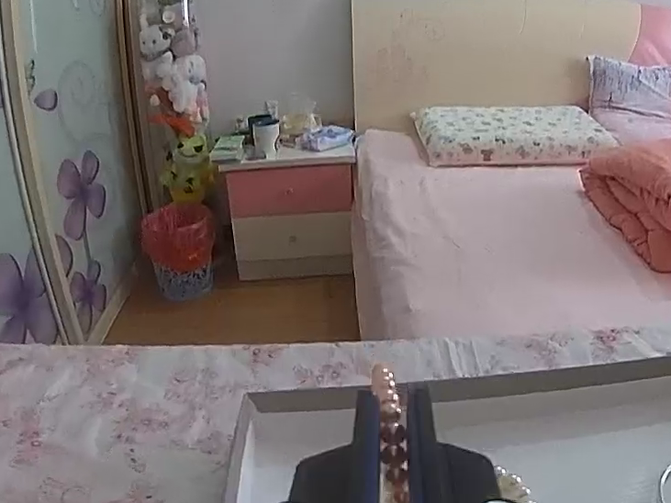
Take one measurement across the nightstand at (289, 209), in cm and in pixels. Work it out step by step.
True size ≈ 46.3 cm
Opposite edges: (286, 148), (293, 277)
Size in the image = √((293 − 286)² + (277 − 148)²) = 129 px
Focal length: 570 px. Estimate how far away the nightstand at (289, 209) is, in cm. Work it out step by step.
Depth = focal length × true size ÷ size in the image = 570 × 46.3 ÷ 129 = 204.6 cm
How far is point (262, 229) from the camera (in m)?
1.939
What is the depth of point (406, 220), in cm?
139.1
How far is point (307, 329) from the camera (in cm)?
174.9
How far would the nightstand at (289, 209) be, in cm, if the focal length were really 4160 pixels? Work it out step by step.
Depth = focal length × true size ÷ size in the image = 4160 × 46.3 ÷ 129 = 1493.1 cm
